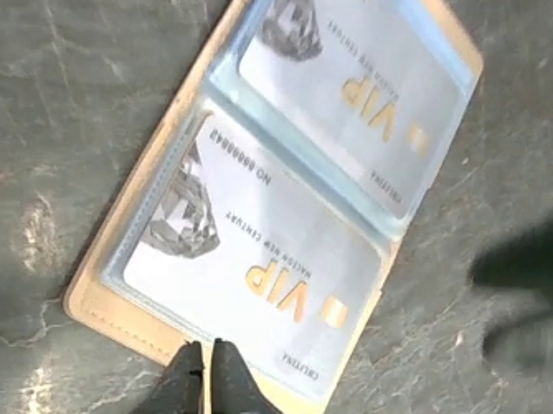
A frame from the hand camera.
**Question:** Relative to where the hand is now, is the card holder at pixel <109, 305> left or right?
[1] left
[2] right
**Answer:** [1]

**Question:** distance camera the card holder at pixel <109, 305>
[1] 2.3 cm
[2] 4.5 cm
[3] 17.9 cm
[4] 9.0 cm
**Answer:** [3]

